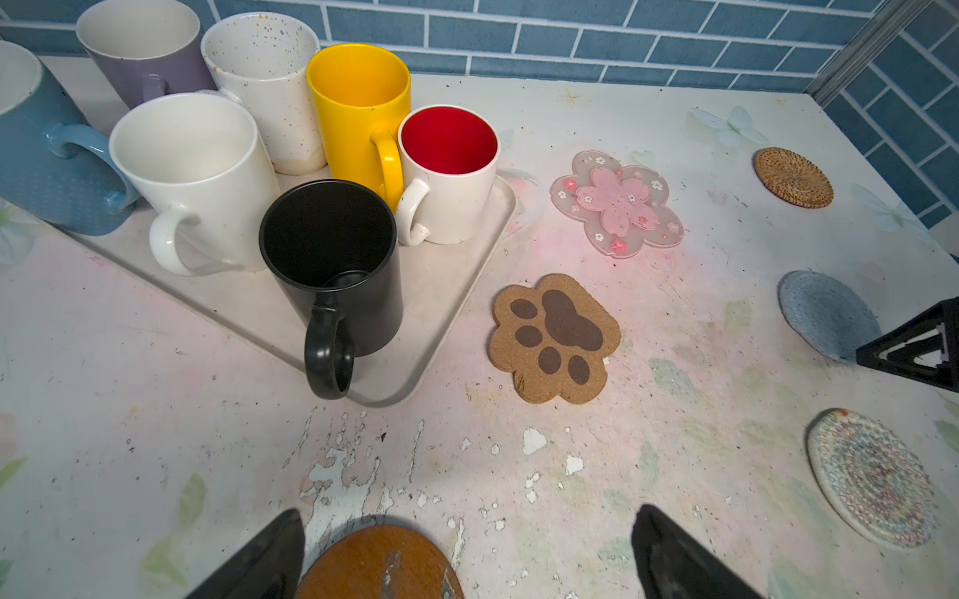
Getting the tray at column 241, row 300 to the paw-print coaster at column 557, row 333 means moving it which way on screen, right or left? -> right
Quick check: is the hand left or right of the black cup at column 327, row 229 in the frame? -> right
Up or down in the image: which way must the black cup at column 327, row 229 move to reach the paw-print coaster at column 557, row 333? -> down
